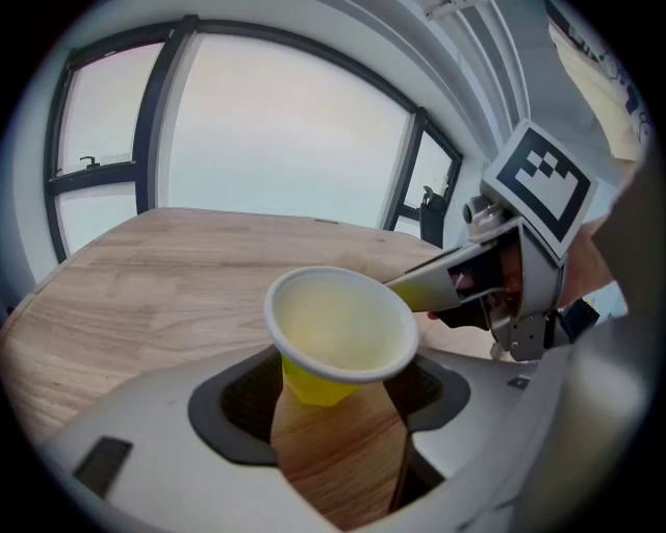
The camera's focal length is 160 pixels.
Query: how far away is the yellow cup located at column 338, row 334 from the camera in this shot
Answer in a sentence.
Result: In this image, the depth of the yellow cup located at column 338, row 334 is roughly 8 centimetres.
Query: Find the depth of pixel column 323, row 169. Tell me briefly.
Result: Pixel column 323, row 169 sits 86 centimetres from the camera.
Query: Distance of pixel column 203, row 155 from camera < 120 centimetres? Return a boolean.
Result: True
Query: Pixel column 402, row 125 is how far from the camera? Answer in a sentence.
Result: Seen from the camera, pixel column 402, row 125 lies at a depth of 91 centimetres.
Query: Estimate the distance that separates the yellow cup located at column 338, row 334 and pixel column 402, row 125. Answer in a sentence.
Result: The vector from the yellow cup located at column 338, row 334 to pixel column 402, row 125 has a length of 147 centimetres.
